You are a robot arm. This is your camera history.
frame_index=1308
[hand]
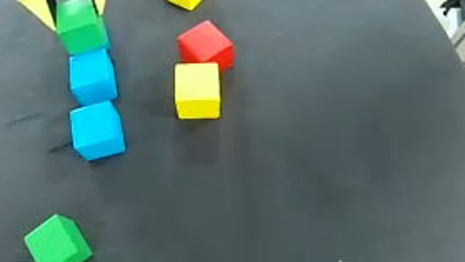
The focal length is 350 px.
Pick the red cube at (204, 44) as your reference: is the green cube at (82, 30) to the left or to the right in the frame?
Left
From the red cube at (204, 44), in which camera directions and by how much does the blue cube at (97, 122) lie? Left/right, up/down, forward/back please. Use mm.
Left 74 millimeters / down 60 millimeters / back 13 millimeters
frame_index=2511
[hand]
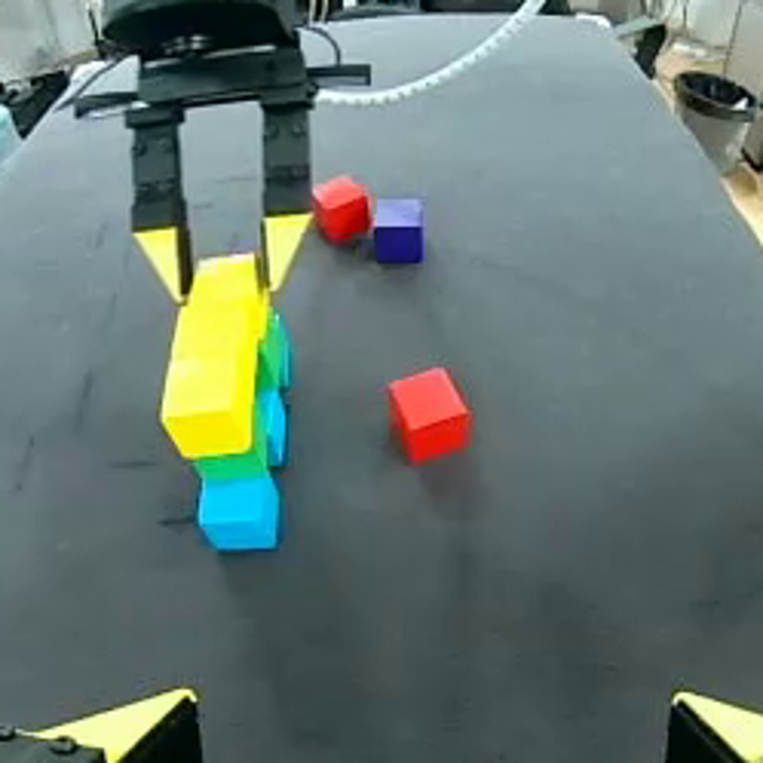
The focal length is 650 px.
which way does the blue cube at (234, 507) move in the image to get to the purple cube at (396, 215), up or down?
Up
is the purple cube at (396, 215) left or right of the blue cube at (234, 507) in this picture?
Right
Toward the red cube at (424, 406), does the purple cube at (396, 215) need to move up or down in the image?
Down
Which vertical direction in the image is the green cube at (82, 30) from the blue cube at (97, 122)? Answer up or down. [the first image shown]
Up
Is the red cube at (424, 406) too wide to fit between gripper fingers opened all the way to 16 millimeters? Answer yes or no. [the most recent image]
Yes
